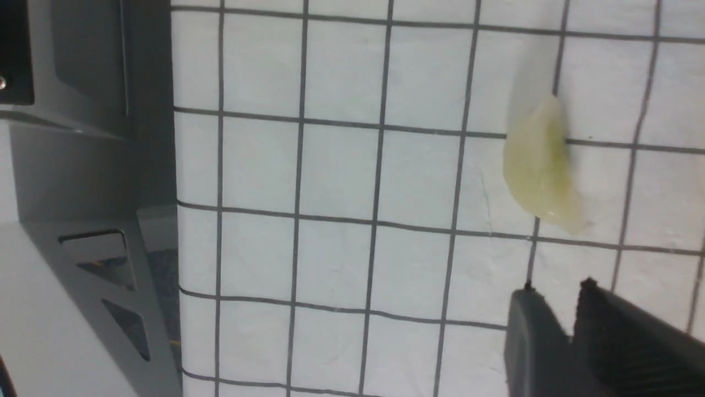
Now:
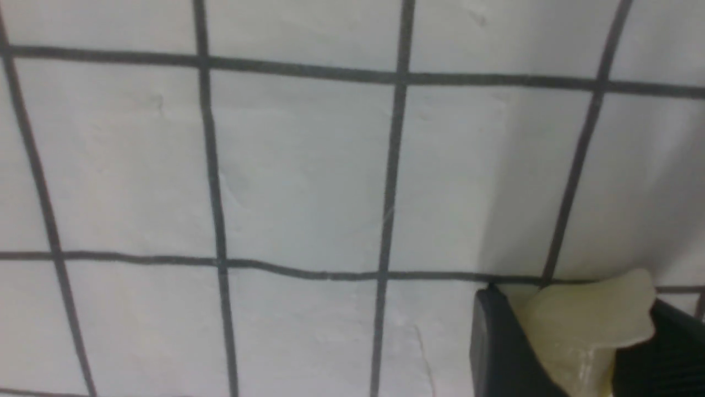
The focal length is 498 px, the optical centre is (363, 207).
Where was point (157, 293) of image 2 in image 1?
[342, 148]
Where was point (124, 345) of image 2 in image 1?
[319, 181]
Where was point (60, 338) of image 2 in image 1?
[286, 175]
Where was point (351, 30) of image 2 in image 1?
[451, 17]
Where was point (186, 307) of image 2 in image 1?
[356, 157]
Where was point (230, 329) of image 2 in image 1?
[376, 172]
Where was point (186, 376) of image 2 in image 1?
[348, 203]
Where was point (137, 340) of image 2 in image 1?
[326, 178]
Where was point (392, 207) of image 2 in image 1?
[464, 102]
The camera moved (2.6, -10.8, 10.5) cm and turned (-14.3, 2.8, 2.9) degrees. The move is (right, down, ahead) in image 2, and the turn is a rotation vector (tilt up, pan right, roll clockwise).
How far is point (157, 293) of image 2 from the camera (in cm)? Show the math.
In image 1: (342, 148)
Lens distortion: small
Without the rotation = (342, 148) rotated by (14.3, -2.8, -2.9) degrees = (309, 17)
Parallax in y = 17 − 293 = -276 px
Pixels from centre = 17 − 207 = -190 px
Depth = (focal length × move down − pixels from centre × move ahead) / parallax = (498 × (-10.8) − (-190) × 10.5) / (-276) = (-5378.4 − (-1995)) / (-276) = -3383.4 / (-276) = 12.3 cm
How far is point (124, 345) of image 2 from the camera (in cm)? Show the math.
In image 1: (319, 181)
Lens distortion: small
Without the rotation = (319, 181) rotated by (14.3, -2.8, -2.9) degrees = (287, 55)
Parallax in y = 55 − 345 = -290 px
Pixels from centre = 55 − 207 = -152 px
Depth = (focal length × move down − pixels from centre × move ahead) / parallax = (498 × (-10.8) − (-152) × 10.5) / (-290) = (-5378.4 − (-1596)) / (-290) = -3782.4 / (-290) = 13.0 cm
